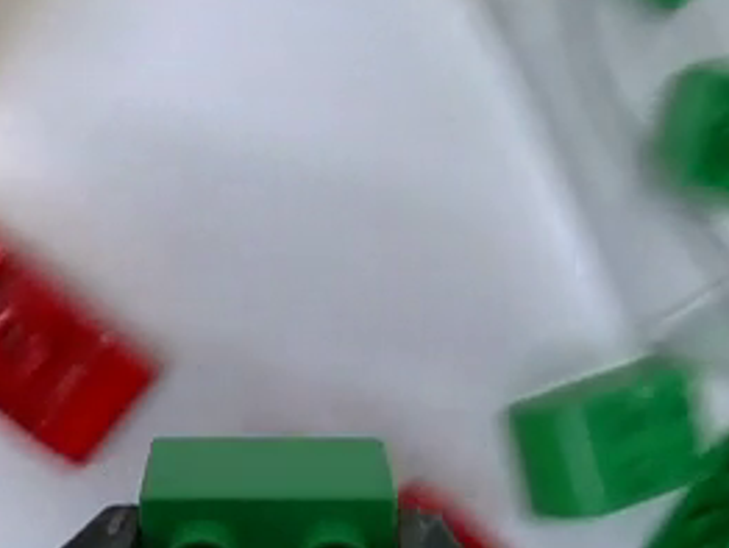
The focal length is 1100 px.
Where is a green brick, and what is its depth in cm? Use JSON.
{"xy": [605, 443], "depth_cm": 28.0}
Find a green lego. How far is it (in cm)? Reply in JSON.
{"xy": [271, 532], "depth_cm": 13.3}
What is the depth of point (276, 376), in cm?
27.7
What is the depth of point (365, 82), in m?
0.269
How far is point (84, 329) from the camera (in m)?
0.245
